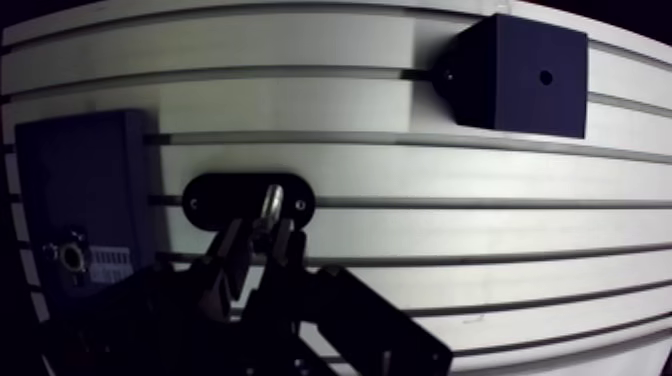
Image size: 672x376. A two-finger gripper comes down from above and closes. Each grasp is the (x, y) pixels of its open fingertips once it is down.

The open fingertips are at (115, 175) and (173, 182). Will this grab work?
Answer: Yes

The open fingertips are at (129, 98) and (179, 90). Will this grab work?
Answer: No

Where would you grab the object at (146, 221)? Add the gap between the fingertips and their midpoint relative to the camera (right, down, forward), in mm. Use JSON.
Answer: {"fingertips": [[119, 184], [169, 176]], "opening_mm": 48, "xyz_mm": [-152, -15, 282]}

